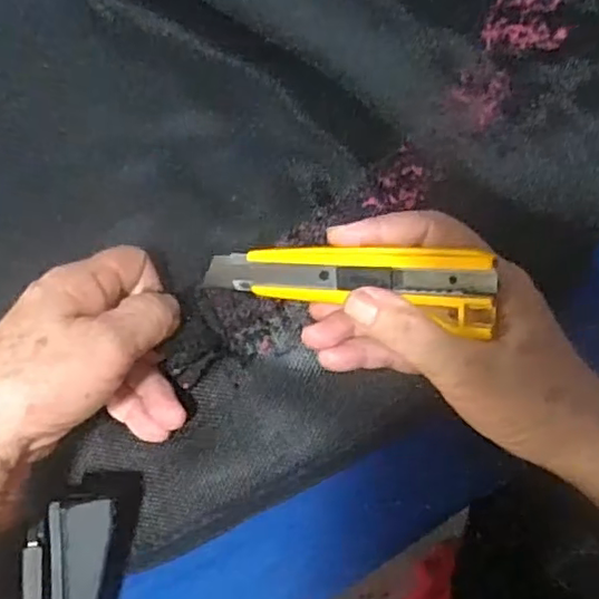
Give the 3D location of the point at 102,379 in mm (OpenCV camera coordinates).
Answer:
(-85, 35, 289)

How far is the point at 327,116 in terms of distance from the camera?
40.6 centimetres

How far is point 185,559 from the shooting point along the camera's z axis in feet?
1.086

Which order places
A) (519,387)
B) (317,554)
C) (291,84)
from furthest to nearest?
(291,84) → (317,554) → (519,387)

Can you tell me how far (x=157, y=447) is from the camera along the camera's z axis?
1.141 ft

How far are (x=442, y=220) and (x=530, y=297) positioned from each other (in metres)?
0.054

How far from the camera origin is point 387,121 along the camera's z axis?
399mm

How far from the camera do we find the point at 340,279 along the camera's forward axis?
0.321 m

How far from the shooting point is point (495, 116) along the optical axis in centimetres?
40.0

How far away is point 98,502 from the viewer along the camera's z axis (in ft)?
1.000

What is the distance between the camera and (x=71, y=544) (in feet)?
0.967

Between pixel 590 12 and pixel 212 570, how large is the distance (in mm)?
406

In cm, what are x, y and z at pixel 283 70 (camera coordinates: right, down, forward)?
(-1.0, -14.3, 42.3)

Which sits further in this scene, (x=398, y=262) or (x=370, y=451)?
(x=370, y=451)

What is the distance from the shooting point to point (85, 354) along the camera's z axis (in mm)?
286

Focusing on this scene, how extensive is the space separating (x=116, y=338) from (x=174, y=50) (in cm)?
22.5

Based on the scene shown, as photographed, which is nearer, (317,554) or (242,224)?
(317,554)

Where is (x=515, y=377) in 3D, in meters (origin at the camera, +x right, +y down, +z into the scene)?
(0.093, 0.034, 0.282)

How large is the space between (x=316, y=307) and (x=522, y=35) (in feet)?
0.741

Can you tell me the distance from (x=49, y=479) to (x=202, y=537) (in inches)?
3.30

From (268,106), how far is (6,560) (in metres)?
0.284

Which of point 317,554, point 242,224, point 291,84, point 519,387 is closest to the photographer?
point 519,387

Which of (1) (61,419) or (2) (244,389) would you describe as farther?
(2) (244,389)
